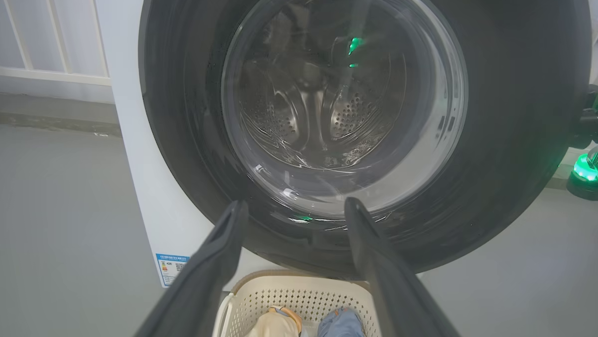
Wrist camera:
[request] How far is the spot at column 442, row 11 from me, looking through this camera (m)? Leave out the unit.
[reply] 0.269
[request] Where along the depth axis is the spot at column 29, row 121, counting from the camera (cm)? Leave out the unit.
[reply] 103.0
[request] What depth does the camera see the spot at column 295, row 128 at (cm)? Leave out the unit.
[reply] 40.6
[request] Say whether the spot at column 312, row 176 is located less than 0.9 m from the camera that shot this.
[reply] yes
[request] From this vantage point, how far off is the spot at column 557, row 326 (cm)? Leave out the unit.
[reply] 58.1
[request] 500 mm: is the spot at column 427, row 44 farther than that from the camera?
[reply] no
